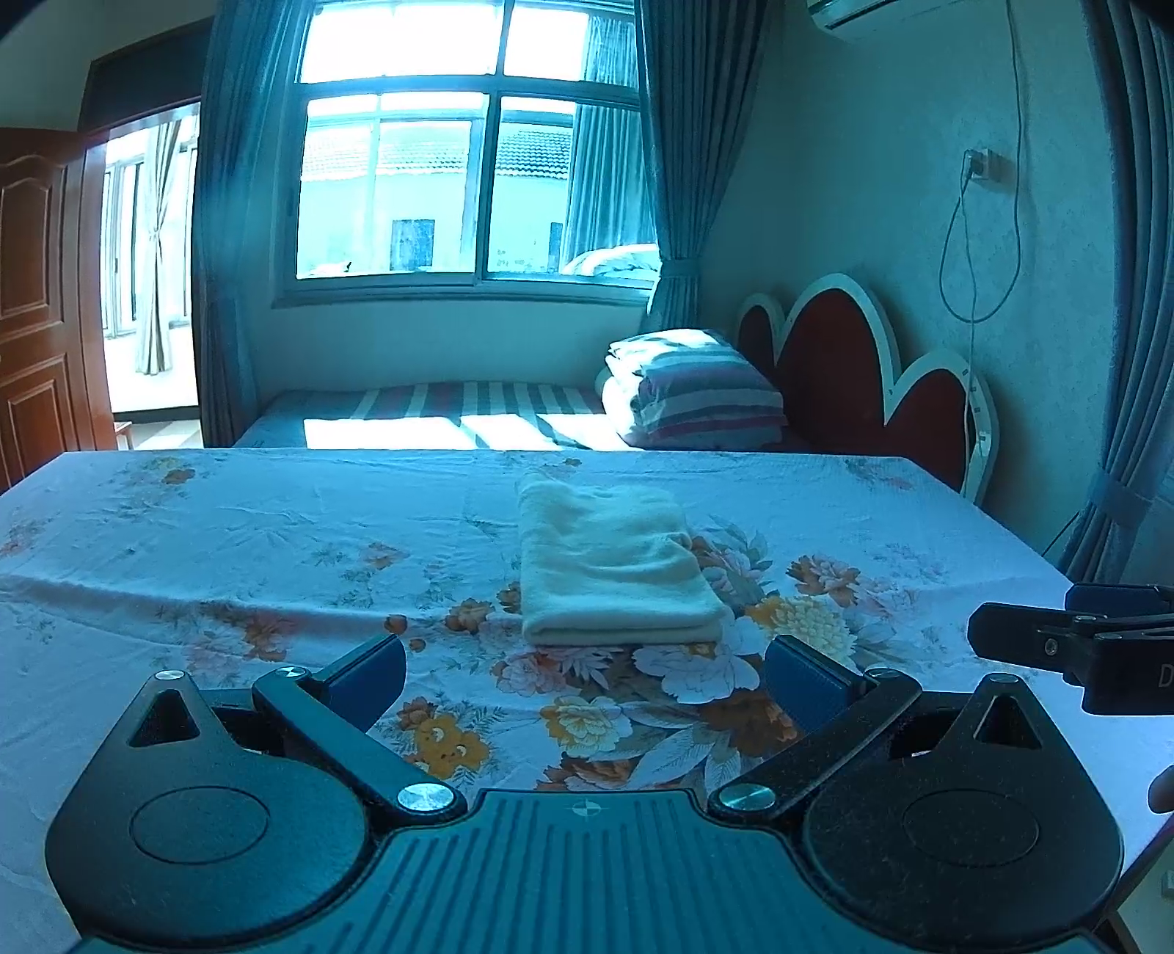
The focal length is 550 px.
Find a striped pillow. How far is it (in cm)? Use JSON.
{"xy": [698, 395], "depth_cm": 166.1}
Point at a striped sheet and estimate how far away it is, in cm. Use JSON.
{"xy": [454, 415], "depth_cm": 188.6}
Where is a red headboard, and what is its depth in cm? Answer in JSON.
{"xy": [833, 362], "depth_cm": 165.3}
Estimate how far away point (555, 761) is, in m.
0.376
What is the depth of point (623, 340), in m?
2.085
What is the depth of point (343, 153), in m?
1.834
